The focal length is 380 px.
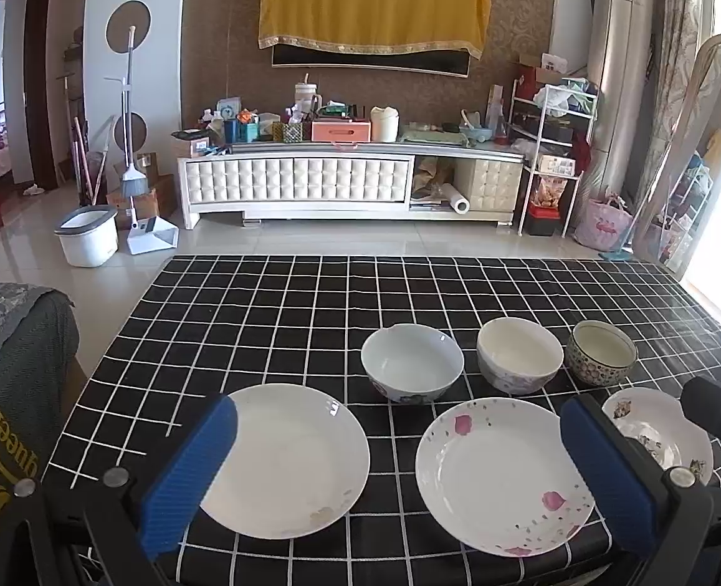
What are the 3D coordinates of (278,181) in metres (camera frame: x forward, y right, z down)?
(1.710, -0.391, -0.518)

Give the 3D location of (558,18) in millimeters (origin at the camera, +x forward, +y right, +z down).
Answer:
(1545, 1094, -1576)

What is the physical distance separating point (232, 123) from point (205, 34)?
2.090ft

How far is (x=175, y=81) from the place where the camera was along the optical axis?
1.671m

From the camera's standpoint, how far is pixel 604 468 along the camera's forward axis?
2.95 inches

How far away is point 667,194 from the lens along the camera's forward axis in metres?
1.673

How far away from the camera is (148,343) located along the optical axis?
485 mm

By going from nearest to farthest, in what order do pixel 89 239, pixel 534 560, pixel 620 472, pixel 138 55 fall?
pixel 620 472 → pixel 534 560 → pixel 89 239 → pixel 138 55

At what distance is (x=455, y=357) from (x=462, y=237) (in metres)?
1.479

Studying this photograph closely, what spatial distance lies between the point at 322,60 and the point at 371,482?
188.9 centimetres

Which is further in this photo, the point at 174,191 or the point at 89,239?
the point at 174,191

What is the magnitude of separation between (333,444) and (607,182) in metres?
2.086

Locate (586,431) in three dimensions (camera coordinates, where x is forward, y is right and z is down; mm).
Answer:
(86, 61, 39)

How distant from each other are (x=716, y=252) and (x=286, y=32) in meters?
2.518

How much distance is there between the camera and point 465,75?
1.728 m

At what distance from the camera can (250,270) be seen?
0.659 meters

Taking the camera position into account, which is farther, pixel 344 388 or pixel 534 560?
pixel 344 388

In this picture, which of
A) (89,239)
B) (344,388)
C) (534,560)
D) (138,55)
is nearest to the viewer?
(534,560)

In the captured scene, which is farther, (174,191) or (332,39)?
(174,191)

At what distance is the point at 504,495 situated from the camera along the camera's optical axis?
0.315 m

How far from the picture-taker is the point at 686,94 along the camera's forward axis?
4.193ft

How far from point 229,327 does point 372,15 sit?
1.738 m

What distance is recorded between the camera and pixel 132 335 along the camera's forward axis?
1.624 ft
